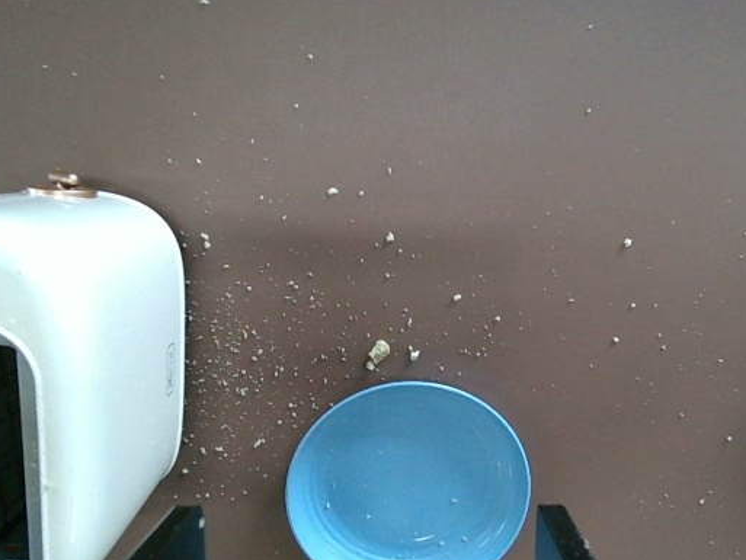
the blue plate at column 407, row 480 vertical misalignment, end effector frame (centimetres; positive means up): -11.1
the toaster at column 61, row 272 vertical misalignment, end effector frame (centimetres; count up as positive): 6.8
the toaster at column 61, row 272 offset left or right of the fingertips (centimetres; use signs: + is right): -15.4
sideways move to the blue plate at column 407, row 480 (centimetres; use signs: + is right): 1.0
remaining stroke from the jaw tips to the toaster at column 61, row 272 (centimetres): 10.8
